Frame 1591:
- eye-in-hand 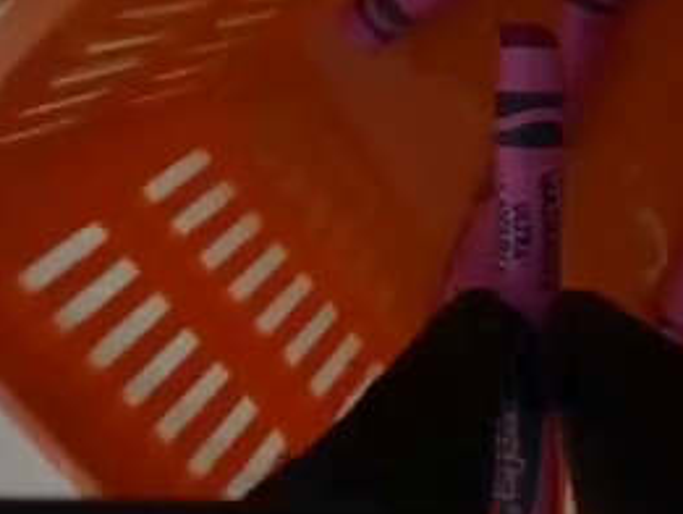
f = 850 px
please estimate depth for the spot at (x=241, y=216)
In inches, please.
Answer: 6.0 inches
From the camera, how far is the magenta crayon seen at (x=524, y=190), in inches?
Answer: 3.7 inches
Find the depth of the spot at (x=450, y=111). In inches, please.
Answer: 5.4 inches
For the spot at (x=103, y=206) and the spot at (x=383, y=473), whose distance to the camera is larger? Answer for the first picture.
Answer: the spot at (x=103, y=206)
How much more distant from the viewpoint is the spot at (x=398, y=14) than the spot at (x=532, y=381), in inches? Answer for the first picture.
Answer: 1.2 inches
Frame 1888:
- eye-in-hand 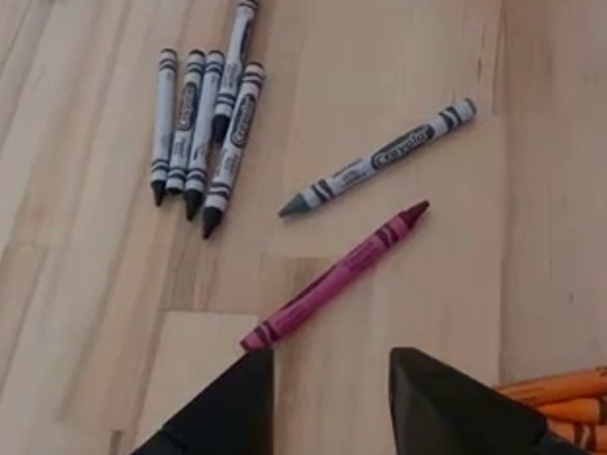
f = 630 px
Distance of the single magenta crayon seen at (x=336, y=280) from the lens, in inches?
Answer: 9.6 inches
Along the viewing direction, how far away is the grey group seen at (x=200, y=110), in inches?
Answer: 11.8 inches
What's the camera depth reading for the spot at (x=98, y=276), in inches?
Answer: 11.1 inches
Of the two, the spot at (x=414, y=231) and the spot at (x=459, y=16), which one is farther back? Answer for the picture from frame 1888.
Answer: the spot at (x=459, y=16)
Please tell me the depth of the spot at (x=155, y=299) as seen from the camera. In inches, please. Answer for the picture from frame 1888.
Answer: 10.5 inches
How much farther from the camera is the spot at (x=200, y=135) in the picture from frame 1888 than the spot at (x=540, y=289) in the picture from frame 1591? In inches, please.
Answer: 7.7 inches
